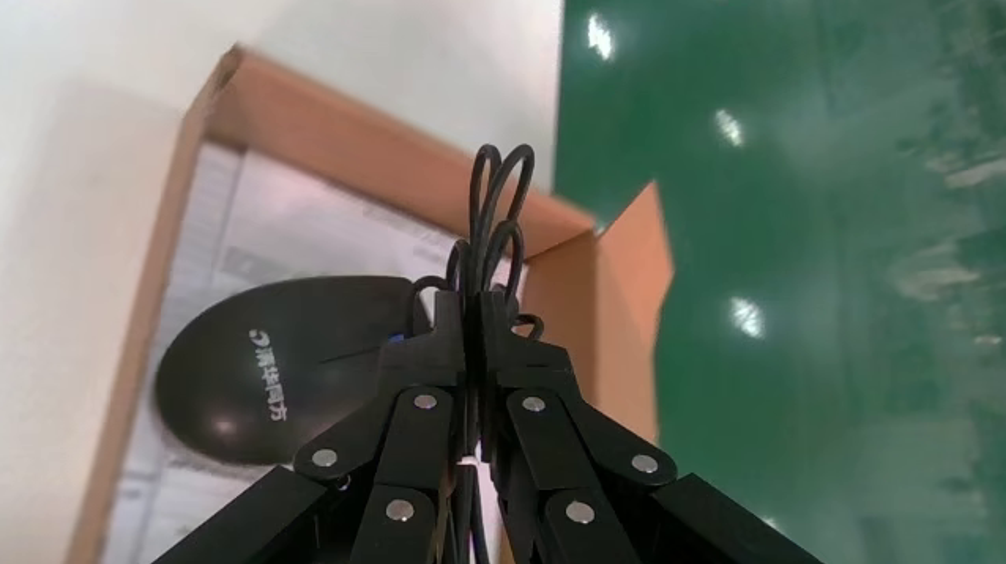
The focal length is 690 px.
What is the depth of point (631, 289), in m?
0.302
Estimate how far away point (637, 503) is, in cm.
9.7
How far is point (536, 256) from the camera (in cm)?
30.7
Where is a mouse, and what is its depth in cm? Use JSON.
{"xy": [270, 366], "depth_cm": 22.2}
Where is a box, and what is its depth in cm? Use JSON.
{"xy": [599, 273], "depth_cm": 28.2}
